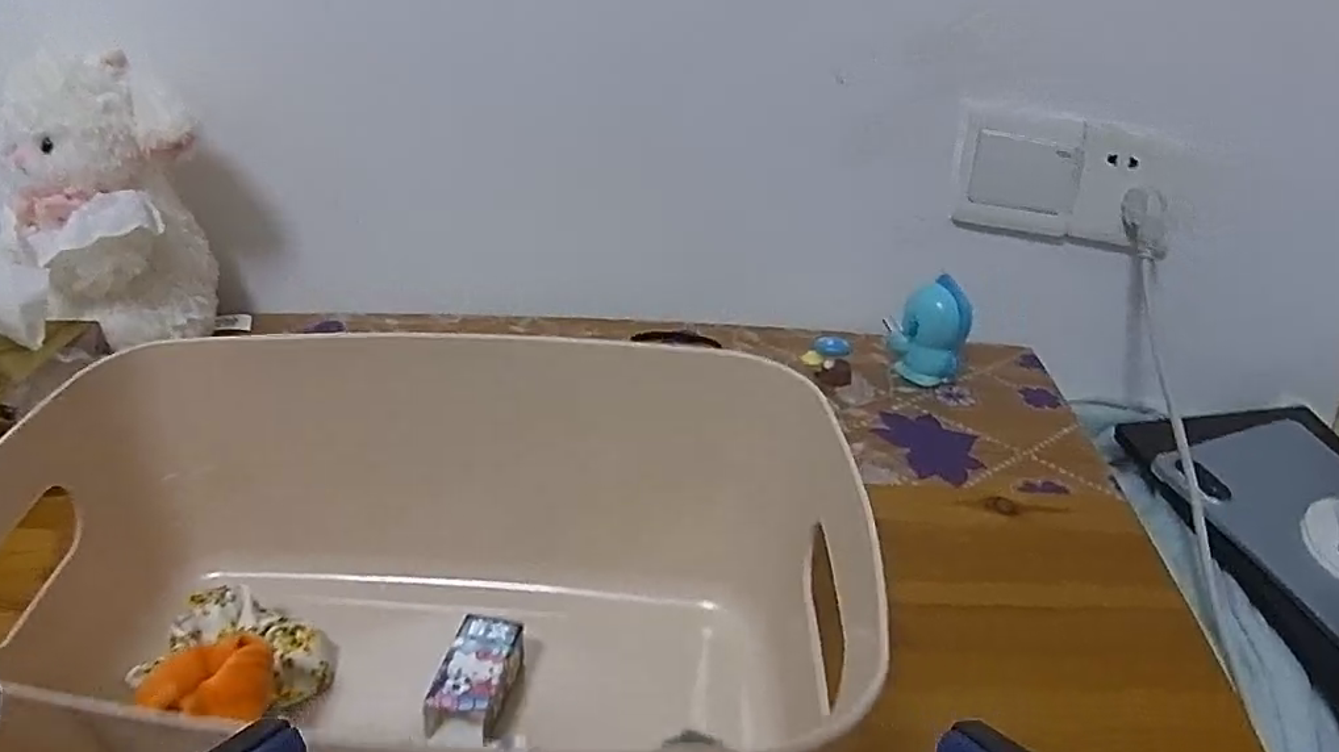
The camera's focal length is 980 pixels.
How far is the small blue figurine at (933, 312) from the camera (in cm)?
62.8
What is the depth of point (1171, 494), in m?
0.598
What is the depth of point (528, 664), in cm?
38.9
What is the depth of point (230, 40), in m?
0.566
